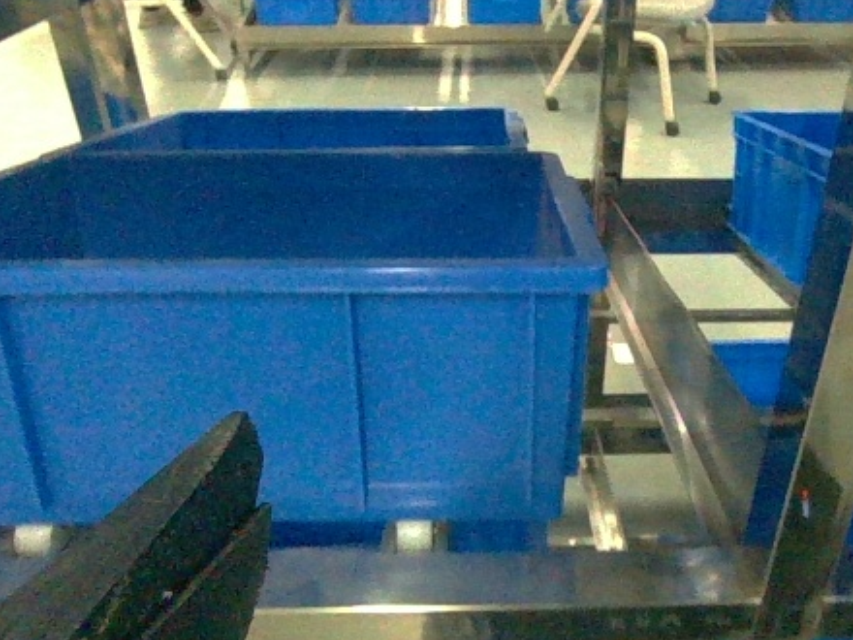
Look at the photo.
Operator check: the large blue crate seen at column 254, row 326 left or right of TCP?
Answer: Horizontally, the large blue crate seen at column 254, row 326 is offset from the gripper to the left.
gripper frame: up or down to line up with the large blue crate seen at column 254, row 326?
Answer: To aim directly at the large blue crate seen at column 254, row 326, the end effector must shift, in its own frame, down.
